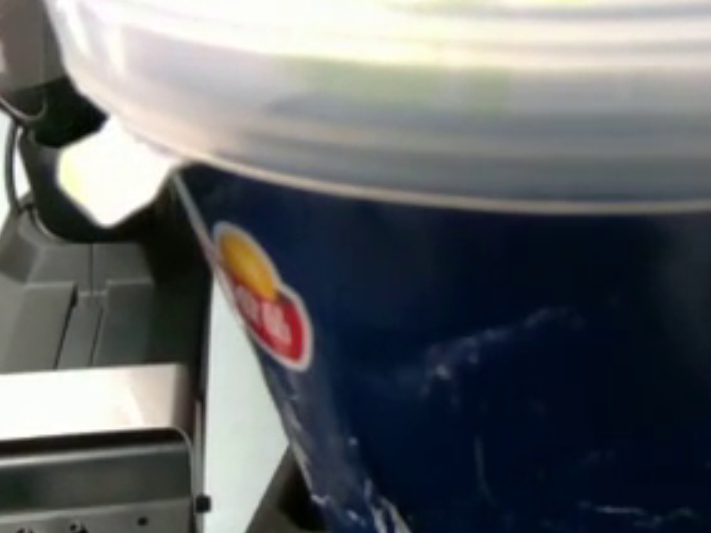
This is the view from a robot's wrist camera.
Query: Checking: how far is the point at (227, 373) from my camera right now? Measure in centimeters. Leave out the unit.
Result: 54.3
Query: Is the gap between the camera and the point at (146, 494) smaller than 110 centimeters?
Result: Yep
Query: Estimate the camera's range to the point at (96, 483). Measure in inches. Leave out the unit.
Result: 18.1
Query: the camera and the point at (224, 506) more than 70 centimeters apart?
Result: Nope
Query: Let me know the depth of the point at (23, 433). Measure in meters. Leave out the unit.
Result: 0.464
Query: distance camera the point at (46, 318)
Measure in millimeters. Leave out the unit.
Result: 542
